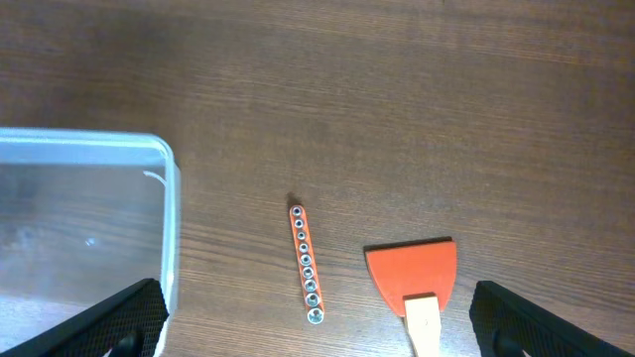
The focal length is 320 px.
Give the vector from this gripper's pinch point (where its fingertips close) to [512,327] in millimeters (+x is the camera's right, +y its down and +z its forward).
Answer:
(47, 1, -20)

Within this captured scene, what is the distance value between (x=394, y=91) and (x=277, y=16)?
0.543 ft

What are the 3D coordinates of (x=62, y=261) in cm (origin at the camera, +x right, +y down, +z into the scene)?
(-27.3, 9.1, 34.5)

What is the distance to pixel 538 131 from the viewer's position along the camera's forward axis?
37.1 centimetres

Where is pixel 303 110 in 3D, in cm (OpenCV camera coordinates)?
(-1.3, -7.6, 36.9)

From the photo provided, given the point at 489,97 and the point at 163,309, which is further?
the point at 489,97

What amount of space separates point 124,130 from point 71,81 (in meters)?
0.087

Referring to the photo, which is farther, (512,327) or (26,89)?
(26,89)

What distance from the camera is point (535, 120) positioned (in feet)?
1.220

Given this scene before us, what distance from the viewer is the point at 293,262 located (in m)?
0.348

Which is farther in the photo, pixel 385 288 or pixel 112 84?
pixel 112 84

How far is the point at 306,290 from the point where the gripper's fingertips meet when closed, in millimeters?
257

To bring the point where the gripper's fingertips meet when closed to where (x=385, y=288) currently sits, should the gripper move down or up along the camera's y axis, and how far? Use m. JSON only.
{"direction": "down", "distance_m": 0.083}

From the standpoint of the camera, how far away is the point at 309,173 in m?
0.360

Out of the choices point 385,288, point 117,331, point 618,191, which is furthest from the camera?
point 618,191

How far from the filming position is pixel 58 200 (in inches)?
13.86

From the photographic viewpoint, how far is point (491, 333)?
0.084 meters

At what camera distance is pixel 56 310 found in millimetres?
338

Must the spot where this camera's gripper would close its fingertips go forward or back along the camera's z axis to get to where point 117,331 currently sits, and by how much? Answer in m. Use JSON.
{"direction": "back", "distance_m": 0.020}

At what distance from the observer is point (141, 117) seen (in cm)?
36.5

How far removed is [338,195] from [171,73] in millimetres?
240

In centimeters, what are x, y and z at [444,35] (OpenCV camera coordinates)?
(15.6, -17.0, 38.2)

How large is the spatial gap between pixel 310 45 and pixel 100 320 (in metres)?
0.364

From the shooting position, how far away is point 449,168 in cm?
36.4

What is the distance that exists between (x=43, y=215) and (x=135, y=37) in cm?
22.7

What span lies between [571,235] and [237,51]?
43.4 centimetres

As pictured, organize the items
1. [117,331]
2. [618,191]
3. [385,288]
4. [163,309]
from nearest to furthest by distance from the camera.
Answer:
[117,331], [163,309], [385,288], [618,191]
